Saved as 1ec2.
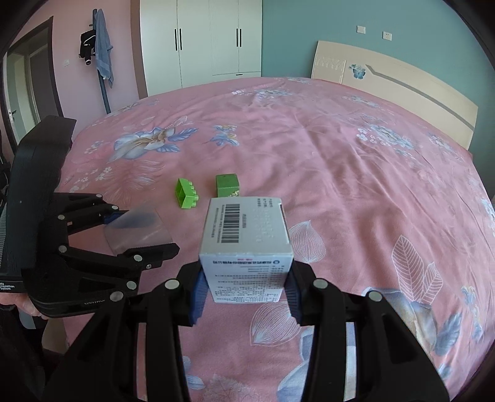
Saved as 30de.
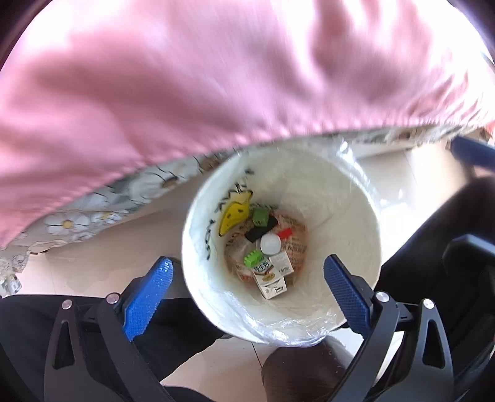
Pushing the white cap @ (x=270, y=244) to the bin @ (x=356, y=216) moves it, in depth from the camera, closer
